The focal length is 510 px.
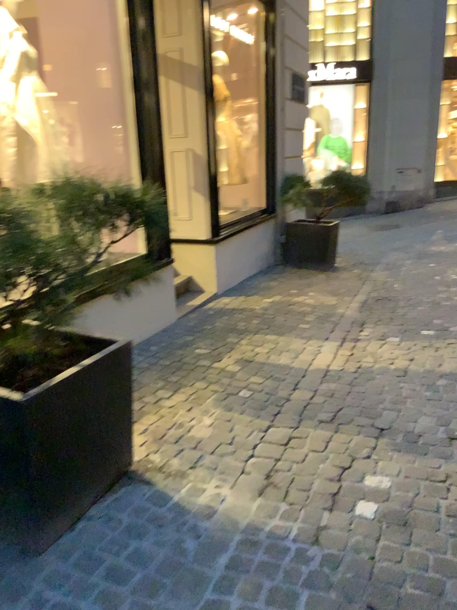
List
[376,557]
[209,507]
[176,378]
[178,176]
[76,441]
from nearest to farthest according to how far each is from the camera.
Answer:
[376,557] → [76,441] → [209,507] → [176,378] → [178,176]

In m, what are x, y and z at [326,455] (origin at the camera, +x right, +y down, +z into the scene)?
(0.46, 0.72, 2.35)

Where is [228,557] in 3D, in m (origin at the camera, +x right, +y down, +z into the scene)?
(0.00, 0.89, 1.75)

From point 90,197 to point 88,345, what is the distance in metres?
0.59

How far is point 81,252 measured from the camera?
1.67 m

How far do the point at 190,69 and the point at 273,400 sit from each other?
332cm

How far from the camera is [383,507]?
1.93m

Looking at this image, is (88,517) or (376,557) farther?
(88,517)

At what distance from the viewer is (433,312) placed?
14.7 ft

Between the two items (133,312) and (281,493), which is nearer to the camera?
(281,493)

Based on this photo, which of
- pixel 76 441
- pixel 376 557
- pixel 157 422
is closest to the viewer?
pixel 376 557

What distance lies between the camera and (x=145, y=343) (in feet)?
12.3

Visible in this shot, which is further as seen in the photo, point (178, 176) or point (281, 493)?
point (178, 176)

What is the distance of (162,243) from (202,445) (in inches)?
40.7

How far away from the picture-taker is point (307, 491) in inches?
82.3

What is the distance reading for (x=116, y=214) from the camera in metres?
2.02

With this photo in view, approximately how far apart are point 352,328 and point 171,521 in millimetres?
2603

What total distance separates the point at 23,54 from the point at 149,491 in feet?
8.79

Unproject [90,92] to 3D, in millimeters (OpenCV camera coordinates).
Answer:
(-1045, -1564, 3871)

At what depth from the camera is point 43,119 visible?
3256 mm

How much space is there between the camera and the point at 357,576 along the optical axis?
162cm

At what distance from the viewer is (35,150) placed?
128 inches

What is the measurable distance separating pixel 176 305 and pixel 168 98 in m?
1.95
